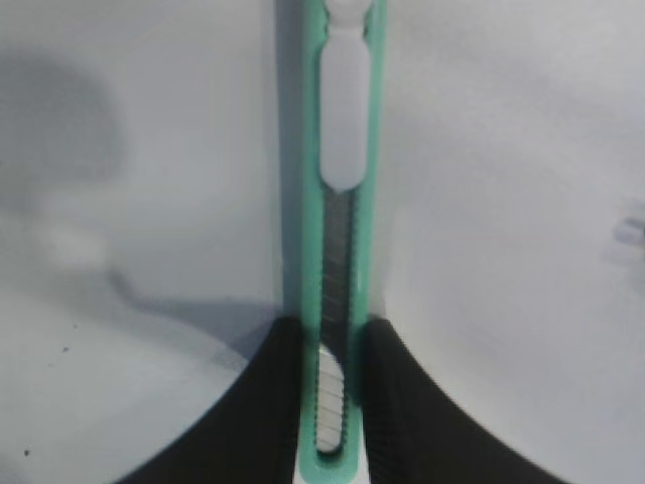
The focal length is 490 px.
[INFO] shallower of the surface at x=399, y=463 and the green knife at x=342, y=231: the surface at x=399, y=463
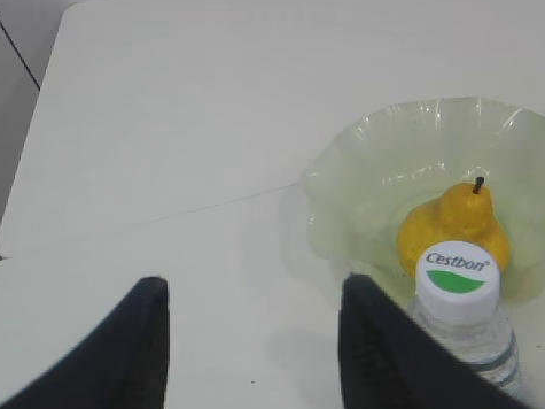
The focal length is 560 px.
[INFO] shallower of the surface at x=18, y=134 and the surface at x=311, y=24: the surface at x=311, y=24
